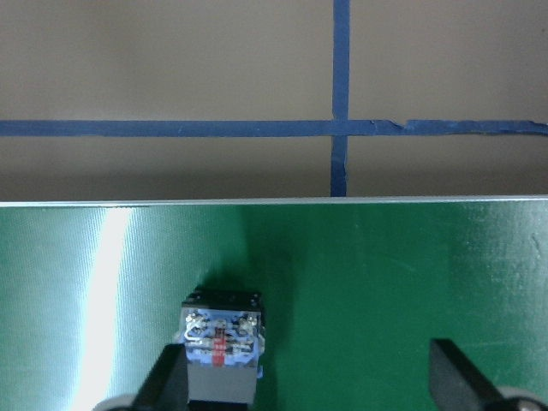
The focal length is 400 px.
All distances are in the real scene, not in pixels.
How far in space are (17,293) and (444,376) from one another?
19.1cm

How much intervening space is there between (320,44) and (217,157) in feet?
0.31

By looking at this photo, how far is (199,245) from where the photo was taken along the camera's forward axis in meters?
0.19

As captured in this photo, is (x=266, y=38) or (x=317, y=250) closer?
(x=317, y=250)

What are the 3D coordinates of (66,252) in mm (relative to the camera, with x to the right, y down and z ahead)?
(-100, 22, 190)

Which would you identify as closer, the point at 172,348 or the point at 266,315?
the point at 172,348

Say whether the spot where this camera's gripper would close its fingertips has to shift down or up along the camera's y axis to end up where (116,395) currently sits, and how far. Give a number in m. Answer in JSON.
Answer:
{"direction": "down", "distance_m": 0.035}

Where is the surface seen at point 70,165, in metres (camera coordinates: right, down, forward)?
(-0.131, -0.025, 0.254)

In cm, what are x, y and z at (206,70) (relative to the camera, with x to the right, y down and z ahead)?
(-4.3, -8.4, 24.9)

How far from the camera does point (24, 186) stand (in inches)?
10.03

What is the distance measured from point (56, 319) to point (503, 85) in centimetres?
28.6

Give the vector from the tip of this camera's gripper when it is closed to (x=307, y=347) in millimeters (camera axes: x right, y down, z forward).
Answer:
(4, 11, 32)

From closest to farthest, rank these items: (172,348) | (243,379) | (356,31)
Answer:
(172,348)
(243,379)
(356,31)

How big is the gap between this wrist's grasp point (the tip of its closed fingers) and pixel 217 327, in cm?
4.0

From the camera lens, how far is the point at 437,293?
0.623 feet

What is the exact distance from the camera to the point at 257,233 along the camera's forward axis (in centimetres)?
18.8

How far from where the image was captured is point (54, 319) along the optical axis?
0.19m

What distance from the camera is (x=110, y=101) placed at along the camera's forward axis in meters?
0.25

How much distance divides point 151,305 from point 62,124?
0.454ft

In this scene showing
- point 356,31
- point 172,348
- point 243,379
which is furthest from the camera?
point 356,31

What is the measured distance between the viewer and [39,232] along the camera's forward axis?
7.43 inches

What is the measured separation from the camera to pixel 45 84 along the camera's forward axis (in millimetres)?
250

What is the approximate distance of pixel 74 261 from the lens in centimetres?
19.0

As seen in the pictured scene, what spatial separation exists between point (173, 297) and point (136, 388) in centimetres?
4.9

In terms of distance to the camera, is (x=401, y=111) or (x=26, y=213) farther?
(x=401, y=111)

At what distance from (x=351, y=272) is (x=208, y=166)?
0.12 m

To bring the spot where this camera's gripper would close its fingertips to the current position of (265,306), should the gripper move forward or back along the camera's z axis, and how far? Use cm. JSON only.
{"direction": "forward", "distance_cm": 3.1}
